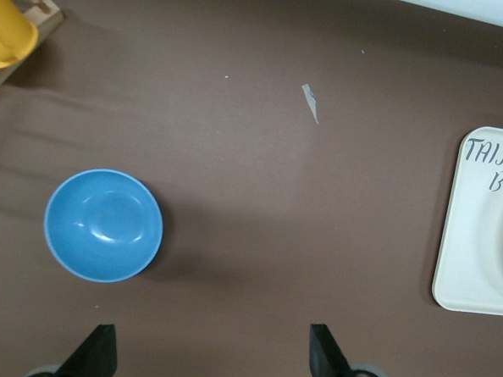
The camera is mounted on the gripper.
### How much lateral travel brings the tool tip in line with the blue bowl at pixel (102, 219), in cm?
My estimate is 15.8 cm to the left.

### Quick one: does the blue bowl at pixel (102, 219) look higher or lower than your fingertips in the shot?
The blue bowl at pixel (102, 219) is higher in the shot.

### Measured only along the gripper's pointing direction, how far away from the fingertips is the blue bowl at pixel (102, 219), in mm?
Roughly 254 mm ahead of the tips.

